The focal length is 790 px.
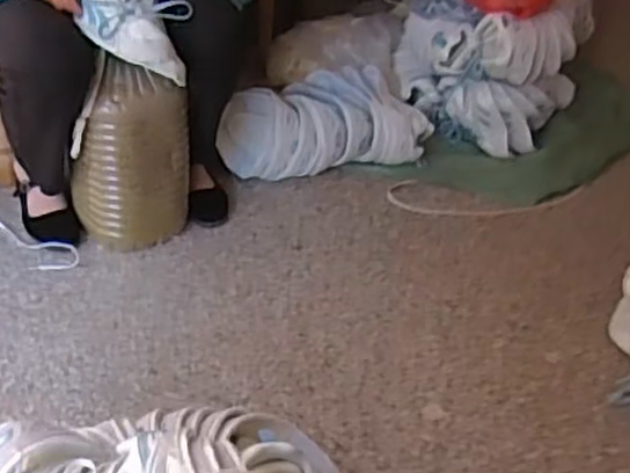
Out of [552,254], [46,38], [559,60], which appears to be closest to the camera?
[46,38]

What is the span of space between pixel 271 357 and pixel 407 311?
25.8 cm

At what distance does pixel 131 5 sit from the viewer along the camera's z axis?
1.15 m

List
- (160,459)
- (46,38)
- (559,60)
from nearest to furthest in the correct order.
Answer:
(160,459) → (46,38) → (559,60)

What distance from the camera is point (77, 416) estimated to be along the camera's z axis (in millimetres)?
1095

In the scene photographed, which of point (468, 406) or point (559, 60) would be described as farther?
point (559, 60)

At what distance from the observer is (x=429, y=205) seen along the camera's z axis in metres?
1.57

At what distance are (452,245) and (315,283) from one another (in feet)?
0.95

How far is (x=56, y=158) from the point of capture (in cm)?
124.1

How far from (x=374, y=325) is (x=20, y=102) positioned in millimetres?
647

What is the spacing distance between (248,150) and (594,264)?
68.5cm

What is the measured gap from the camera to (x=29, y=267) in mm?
1309

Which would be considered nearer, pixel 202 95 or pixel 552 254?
pixel 202 95

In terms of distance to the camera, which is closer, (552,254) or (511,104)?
(552,254)

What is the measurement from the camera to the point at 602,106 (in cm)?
186.4

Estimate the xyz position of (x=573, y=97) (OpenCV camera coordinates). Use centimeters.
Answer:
(58.7, -31.2, 184.6)

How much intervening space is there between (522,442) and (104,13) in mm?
869

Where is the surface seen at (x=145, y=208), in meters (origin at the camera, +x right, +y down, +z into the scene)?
(-0.288, -0.047, 1.328)

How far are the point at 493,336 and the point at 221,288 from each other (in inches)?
18.06

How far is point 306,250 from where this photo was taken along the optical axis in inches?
56.05

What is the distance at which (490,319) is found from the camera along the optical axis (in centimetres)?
134.4

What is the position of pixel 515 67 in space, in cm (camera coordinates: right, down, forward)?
(39.2, -32.9, 158.9)

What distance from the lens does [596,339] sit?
133.2cm
